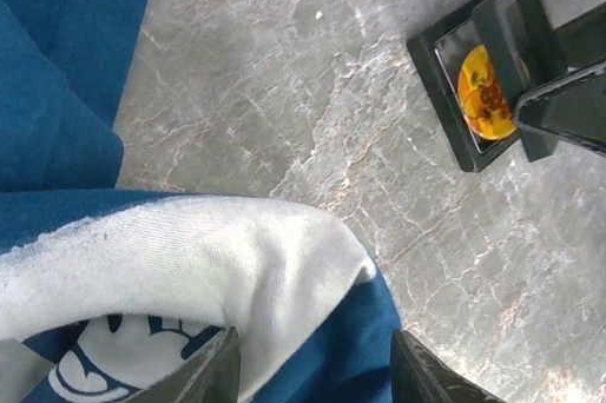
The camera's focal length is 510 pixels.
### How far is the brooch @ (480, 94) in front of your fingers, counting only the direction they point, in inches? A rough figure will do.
That'd be 5 inches.

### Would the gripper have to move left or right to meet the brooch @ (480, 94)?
That's right.

